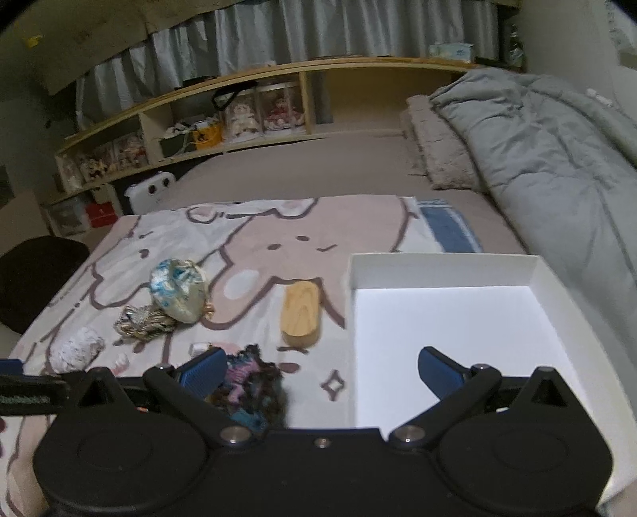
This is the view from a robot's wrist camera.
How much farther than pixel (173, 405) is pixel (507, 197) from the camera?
approximately 16.9 in
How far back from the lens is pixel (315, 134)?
approximately 40.0 in
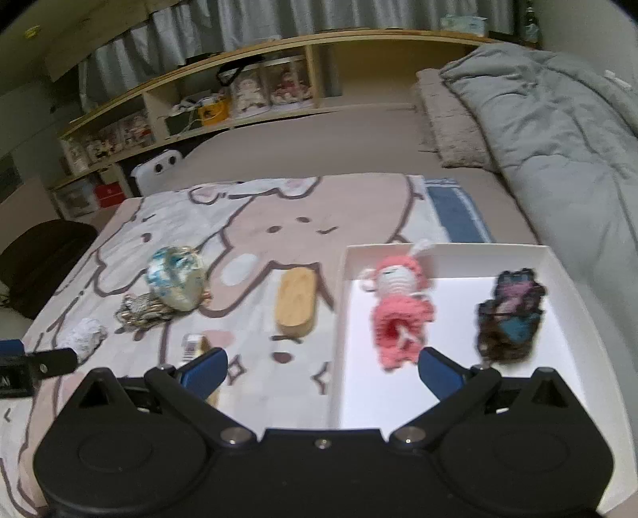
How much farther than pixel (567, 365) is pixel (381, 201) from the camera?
approximately 9.7 in
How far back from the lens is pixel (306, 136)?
approximately 31.7 in
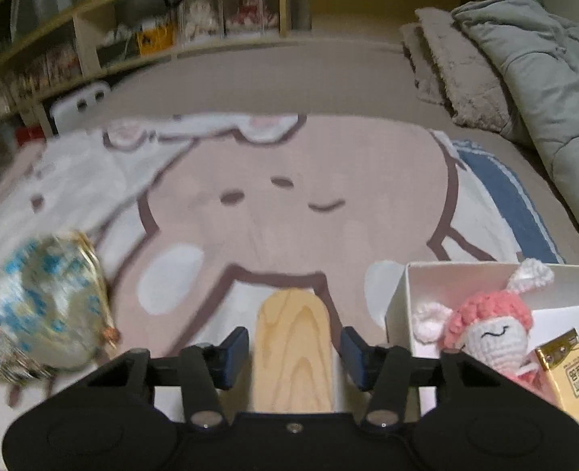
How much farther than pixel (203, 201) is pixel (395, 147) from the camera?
approximately 1.9 in
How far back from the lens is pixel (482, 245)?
approximately 8.6 in
